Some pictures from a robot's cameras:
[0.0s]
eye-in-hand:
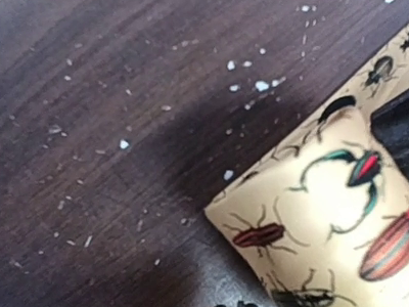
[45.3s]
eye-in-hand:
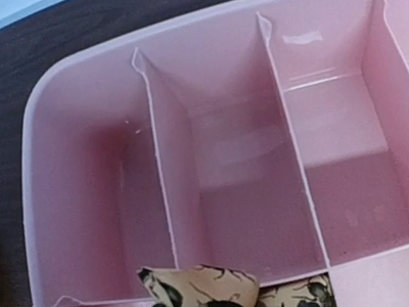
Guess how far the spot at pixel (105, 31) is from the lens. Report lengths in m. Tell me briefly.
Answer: Estimated at 0.286 m.
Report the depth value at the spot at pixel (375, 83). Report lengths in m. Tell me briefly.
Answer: Estimated at 0.187 m.
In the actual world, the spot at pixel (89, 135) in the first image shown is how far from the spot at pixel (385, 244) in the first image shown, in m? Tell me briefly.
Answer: roughly 0.107 m
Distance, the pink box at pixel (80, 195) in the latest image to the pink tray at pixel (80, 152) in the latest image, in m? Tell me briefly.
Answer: About 0.027 m.
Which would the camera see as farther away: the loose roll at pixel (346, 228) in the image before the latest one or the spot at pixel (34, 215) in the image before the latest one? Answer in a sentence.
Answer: The spot at pixel (34, 215) in the image before the latest one is the farther one.
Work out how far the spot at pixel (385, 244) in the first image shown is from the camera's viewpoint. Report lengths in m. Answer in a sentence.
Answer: That's 0.076 m.
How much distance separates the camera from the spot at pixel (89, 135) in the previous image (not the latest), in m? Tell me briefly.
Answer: About 0.127 m from the camera.
